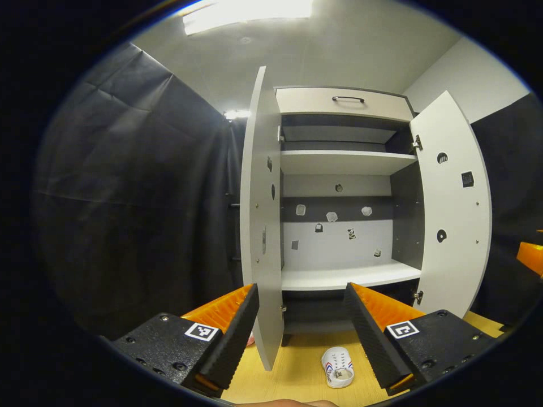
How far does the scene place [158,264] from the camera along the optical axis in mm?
583

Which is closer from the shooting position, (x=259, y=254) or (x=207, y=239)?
(x=259, y=254)

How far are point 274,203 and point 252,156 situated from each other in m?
0.189

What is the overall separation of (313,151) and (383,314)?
20.56 inches

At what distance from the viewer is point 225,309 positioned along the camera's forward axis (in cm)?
10.1

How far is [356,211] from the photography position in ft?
2.291

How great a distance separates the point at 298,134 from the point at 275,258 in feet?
1.836

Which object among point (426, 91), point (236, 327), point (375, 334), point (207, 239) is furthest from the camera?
point (426, 91)

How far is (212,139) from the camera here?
1015 millimetres

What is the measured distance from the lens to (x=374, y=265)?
23.24 inches

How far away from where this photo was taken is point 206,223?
93.1 cm

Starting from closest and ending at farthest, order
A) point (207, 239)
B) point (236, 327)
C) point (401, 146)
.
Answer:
point (236, 327) < point (401, 146) < point (207, 239)

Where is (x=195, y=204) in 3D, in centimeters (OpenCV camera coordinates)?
(-37.7, 0.7, 84.3)

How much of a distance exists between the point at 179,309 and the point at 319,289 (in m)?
0.638

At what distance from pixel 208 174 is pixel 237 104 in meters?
0.790

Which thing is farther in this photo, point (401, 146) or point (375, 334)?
point (401, 146)

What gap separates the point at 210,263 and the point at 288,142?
2.615 ft

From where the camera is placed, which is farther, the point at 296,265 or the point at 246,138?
the point at 296,265

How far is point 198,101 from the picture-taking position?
0.835 m

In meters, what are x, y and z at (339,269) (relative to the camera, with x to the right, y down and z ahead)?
(0.250, 0.285, 0.605)

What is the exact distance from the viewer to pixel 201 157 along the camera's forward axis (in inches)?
35.86

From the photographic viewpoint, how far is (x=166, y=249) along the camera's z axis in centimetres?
63.9

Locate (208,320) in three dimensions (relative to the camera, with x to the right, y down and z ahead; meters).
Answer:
(-0.042, 0.080, 0.084)
